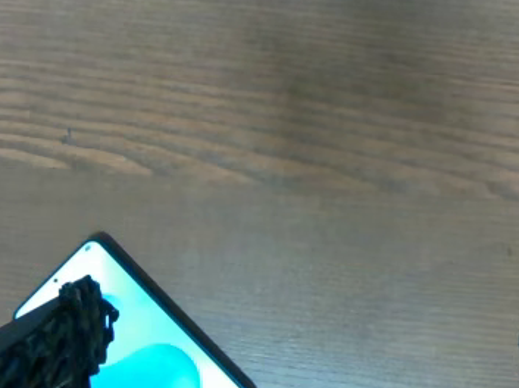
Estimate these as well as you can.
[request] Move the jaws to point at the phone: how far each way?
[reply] 91mm left and 187mm down
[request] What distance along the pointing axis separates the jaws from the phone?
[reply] approx. 135mm
